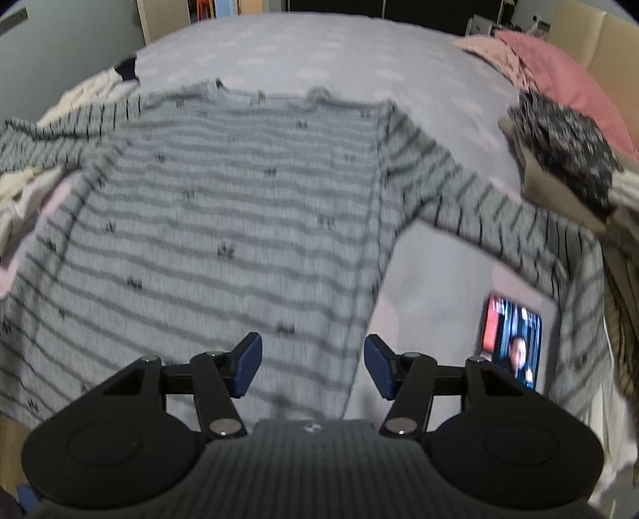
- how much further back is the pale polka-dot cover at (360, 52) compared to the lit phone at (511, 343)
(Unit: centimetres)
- 42.8 cm
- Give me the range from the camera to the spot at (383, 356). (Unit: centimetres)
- 10.3 cm
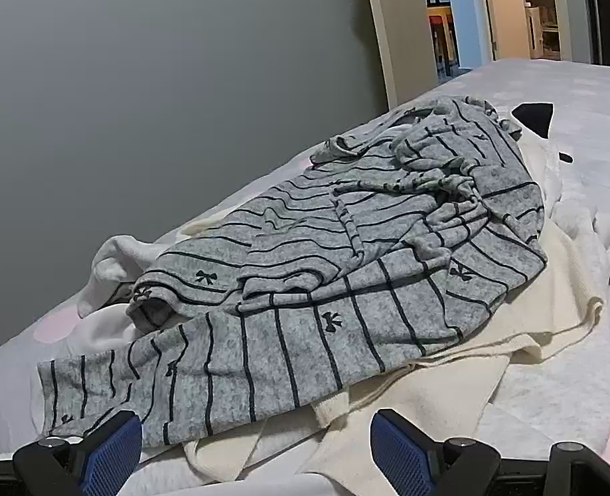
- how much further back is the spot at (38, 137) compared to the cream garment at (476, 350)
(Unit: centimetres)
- 84.6 cm
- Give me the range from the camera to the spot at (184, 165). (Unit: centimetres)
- 145.5 cm
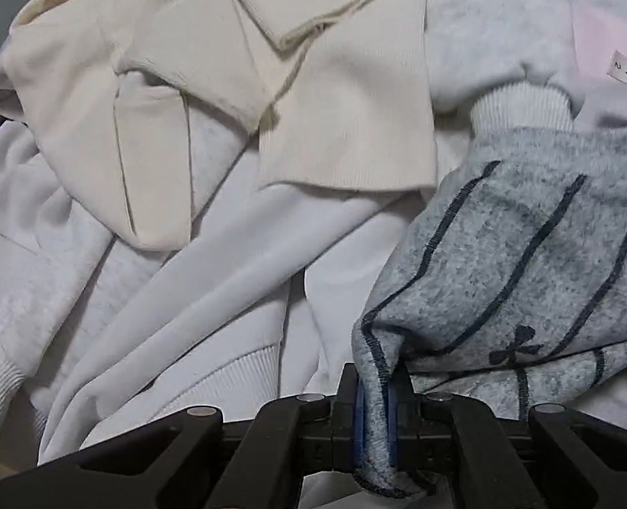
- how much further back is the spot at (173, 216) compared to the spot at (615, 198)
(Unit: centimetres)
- 9.1 cm
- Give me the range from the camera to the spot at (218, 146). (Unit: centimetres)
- 22.4 cm
